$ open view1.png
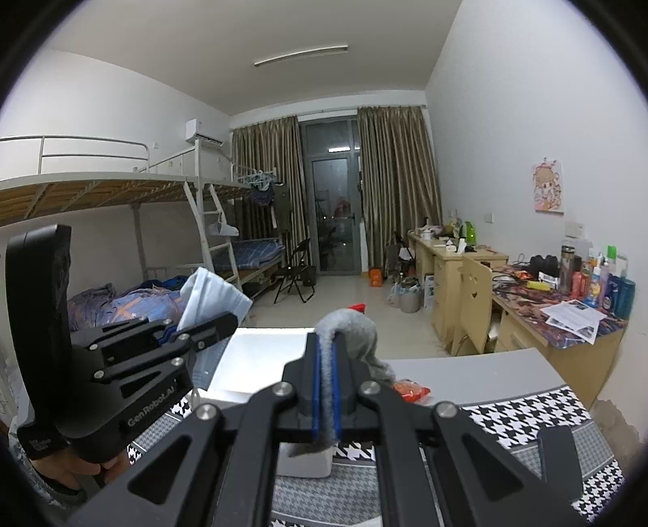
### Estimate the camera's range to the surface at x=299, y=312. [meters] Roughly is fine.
Maybe 2.8 metres.

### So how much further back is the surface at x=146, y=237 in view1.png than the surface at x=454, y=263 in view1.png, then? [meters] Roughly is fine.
About 0.6 metres further away.

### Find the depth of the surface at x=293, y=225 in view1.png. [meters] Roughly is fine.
3.9 metres from the camera.

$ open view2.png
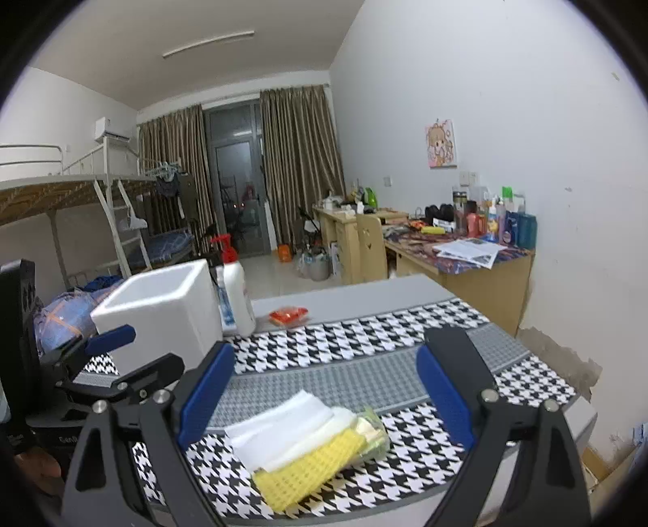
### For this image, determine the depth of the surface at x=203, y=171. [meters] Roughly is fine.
It's about 3.3 metres away.

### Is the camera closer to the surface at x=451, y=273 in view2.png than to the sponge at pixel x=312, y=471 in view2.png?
nope

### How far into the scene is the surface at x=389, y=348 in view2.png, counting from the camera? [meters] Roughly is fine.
Around 0.4 metres.

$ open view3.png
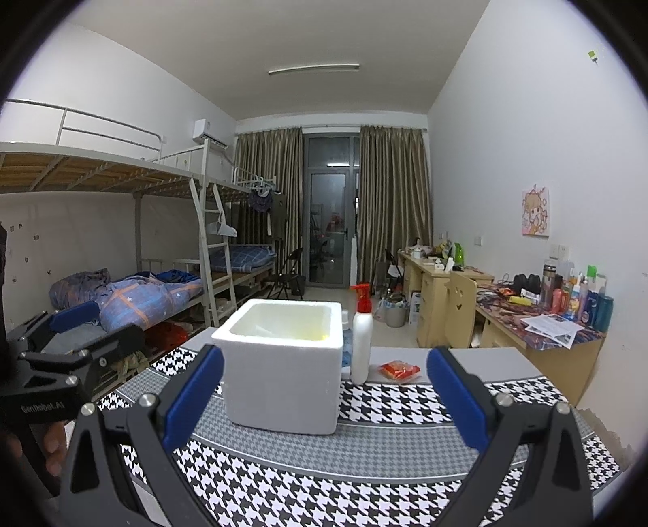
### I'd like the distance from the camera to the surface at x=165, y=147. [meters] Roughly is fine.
It's about 2.3 metres away.

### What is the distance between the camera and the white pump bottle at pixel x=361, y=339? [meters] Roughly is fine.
Around 0.4 metres.

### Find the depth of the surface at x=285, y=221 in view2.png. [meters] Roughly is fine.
The depth is 3.8 metres.

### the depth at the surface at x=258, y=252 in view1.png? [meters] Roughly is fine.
Its depth is about 3.5 metres.

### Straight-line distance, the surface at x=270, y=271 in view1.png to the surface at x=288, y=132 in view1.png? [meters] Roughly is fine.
My estimate is 2.3 metres.

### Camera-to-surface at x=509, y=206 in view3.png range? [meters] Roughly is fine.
Estimated at 1.4 metres.

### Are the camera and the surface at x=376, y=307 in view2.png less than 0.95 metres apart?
yep

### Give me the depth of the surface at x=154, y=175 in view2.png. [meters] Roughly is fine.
The depth is 2.3 metres.

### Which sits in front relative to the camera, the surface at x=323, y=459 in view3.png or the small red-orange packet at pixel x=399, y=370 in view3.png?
I'd say the surface at x=323, y=459 in view3.png.

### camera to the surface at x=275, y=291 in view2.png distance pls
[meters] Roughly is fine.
Looks like 2.6 metres.

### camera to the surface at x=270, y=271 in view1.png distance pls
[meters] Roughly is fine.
I'd say 3.6 metres.

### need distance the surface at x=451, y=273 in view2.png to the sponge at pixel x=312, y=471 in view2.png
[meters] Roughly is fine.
I'd say 0.7 metres.

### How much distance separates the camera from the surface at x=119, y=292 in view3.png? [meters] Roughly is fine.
Roughly 1.1 metres.

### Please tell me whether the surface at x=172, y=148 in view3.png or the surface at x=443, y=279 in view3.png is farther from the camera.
I'd go with the surface at x=172, y=148 in view3.png.

